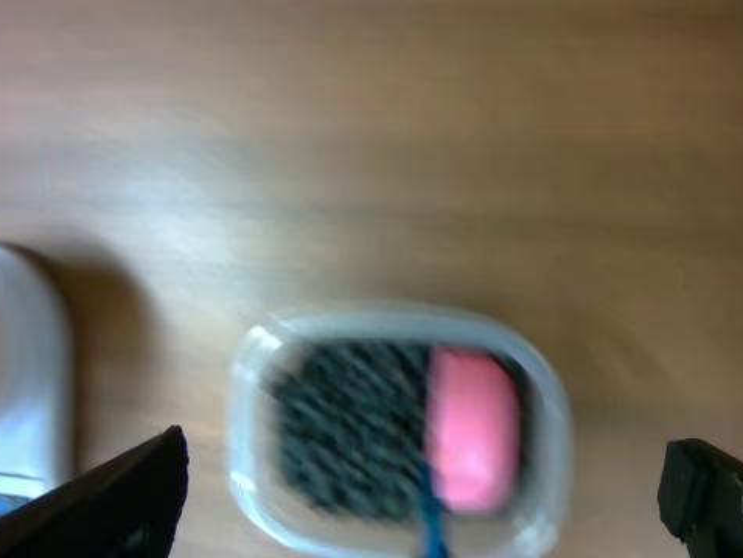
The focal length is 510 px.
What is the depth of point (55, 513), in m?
0.063
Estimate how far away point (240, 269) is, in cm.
33.1
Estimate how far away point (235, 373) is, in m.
0.332
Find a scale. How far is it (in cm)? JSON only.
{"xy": [6, 389], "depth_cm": 31.9}
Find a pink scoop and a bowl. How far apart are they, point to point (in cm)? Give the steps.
Pink scoop: pixel (473, 409), depth ≈ 21.9 cm
Bowl: pixel (518, 535), depth ≈ 23.1 cm
Difference across the image ≈ 6.5 cm
Depth difference = 23.1 - 21.9 = 1.2 cm
Distance = sqrt(difference across the image^2 + depth difference^2) = sqrt(6.5^2 + 1.2^2) = 6.6 cm
